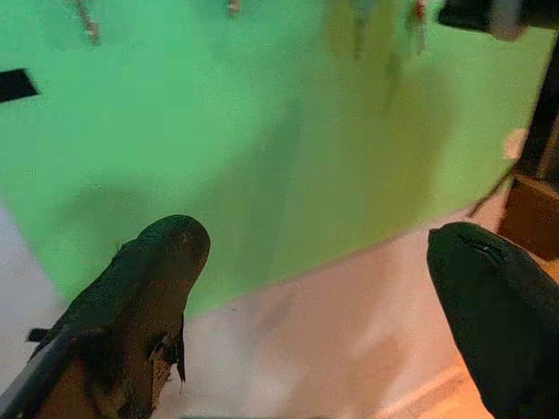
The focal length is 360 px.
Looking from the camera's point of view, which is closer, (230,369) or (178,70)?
(178,70)

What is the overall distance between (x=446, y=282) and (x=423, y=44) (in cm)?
32.8

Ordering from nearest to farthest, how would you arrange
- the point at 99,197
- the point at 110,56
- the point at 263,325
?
the point at 110,56, the point at 99,197, the point at 263,325

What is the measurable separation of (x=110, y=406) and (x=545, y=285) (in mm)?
80

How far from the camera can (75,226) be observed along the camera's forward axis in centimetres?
29.0

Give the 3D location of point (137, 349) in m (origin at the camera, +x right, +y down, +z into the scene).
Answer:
(-0.026, 0.026, 0.067)

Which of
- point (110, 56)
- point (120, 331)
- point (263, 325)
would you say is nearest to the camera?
point (120, 331)

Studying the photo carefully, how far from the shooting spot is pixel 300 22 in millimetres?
286

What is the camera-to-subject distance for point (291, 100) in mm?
318

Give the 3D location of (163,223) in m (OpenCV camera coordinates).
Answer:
(-0.029, 0.003, 0.091)

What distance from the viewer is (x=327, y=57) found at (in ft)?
1.021

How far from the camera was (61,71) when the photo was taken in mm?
234

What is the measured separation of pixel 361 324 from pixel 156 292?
0.529 metres

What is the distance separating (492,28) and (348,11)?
5.25 inches

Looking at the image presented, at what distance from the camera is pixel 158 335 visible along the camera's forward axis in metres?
0.074

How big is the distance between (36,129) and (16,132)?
0.037ft

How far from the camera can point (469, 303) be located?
3.08 inches

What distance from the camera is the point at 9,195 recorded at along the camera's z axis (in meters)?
0.258

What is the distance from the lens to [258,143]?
1.066 feet

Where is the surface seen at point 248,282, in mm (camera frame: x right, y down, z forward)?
(-34, 80, 403)

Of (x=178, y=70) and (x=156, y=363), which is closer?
(x=156, y=363)

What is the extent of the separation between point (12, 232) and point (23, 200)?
0.028 m
